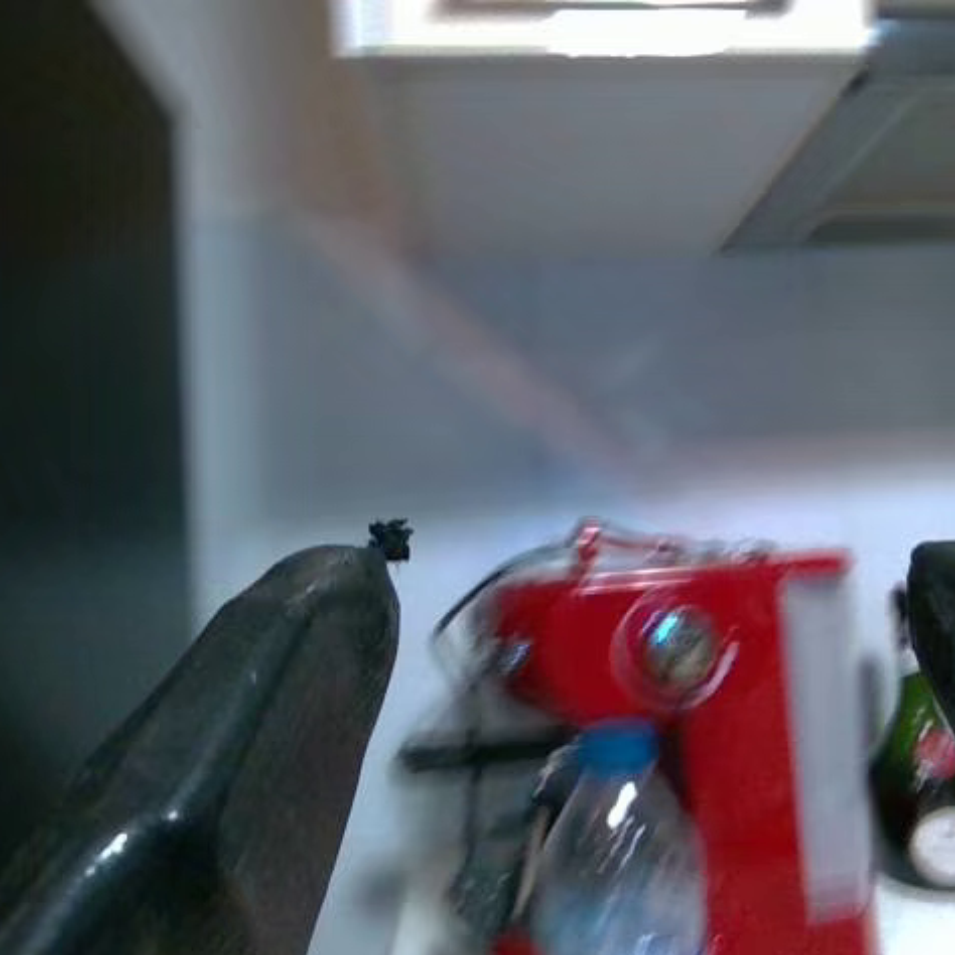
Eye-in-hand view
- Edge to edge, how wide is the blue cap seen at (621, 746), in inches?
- About 0.8 in, judging by the image.
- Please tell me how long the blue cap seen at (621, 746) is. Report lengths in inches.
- That's around 1.3 in.
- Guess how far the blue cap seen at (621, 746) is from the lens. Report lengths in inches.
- I'd say 12.8 in.
